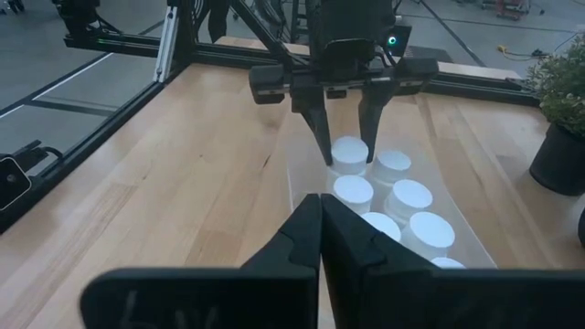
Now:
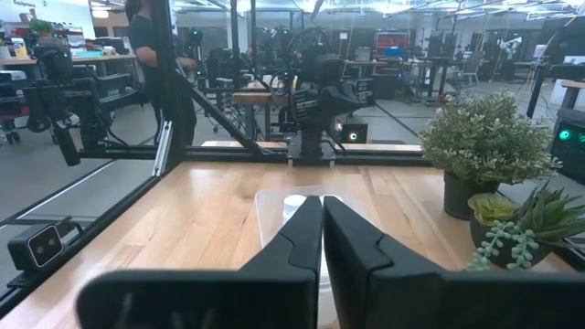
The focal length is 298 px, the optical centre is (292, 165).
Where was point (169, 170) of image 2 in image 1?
[175, 75]
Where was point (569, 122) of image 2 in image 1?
out of view
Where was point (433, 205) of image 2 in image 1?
[513, 163]
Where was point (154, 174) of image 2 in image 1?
[156, 79]
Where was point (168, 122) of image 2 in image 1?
[172, 9]
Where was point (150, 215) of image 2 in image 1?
[147, 140]
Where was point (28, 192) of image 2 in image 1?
[40, 73]
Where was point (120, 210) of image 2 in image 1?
[110, 130]
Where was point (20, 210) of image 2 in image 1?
[34, 92]
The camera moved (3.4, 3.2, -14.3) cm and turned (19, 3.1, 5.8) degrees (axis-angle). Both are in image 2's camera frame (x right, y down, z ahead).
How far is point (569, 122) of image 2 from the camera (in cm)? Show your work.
Match in image 1: out of view, so can't triangulate
Estimated depth ≈ 297.8 cm
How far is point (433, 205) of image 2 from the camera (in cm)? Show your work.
Match in image 1: (513, 163)
Lens distortion: small
With the camera's turn undone = (513, 163) rotated by (-19, -3.1, -5.8) degrees = (501, 241)
Shift in x = 501 − 433 = 68 px
Pixels from centre = 501 − 292 = 209 px
Depth = (focal length × move right − pixels from centre × move ahead) ÷ shift = (298 × 3.4 − 209 × (-14.3)) ÷ 68 = (1013.2 − (-2988.7)) ÷ 68 = 4001.9 ÷ 68 = 58.9 cm
